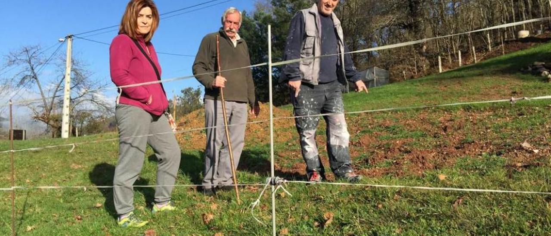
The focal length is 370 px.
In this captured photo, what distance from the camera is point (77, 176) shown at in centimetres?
584

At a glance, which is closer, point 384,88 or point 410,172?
point 410,172

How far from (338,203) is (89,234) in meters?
2.12

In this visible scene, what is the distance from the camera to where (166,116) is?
11.8ft

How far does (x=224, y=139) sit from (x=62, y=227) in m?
1.70

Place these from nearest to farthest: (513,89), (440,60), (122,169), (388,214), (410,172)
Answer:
1. (388,214)
2. (122,169)
3. (410,172)
4. (513,89)
5. (440,60)

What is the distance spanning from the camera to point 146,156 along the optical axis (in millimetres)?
6875

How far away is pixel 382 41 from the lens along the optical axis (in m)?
33.2

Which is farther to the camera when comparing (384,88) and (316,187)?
(384,88)

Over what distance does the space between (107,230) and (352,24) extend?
31121mm

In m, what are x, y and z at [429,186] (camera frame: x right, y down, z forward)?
(1.30, 0.58, 3.16)

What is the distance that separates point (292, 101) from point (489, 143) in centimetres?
305

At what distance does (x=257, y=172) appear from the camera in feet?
16.2

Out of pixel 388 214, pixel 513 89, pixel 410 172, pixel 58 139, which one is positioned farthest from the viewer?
pixel 58 139

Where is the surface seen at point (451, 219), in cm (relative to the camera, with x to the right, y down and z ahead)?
(114, 66, 243)

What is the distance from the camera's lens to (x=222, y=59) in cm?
382

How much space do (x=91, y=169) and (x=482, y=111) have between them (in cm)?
771

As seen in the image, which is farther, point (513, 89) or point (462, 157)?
point (513, 89)

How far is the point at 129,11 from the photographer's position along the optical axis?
10.3ft

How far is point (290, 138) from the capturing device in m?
8.07

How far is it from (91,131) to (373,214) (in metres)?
40.1

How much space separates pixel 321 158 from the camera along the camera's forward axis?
5.62 m

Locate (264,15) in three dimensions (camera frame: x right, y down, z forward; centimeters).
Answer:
(-84, -819, 2997)
